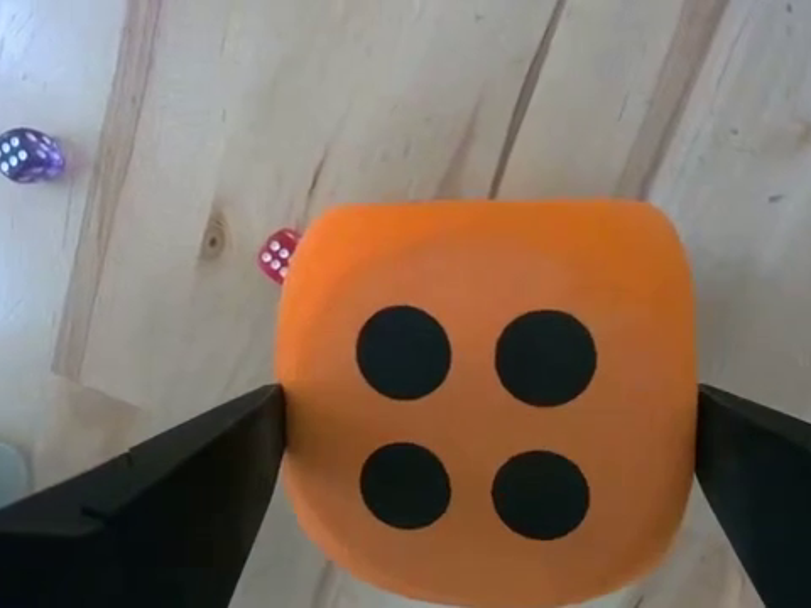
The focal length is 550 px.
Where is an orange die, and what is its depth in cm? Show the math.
Location: (487, 352)
Edges: (288, 403), (695, 403)
Size in the image = 695 - 288 = 407 px
Actual size ≈ 7.6 cm
Depth = focal length · actual size / size in the image = 550 · 7.6 / 407 = 10.3 cm
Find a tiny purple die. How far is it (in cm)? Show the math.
Location: (24, 151)
Edges: (27, 129), (27, 181)
Size in the image = 181 - 129 = 52 px
Actual size ≈ 1.6 cm
Depth = focal length · actual size / size in the image = 550 · 1.6 / 52 = 16.9 cm
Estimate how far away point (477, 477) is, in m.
0.10
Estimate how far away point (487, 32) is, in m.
0.16
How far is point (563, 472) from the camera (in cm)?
10.0
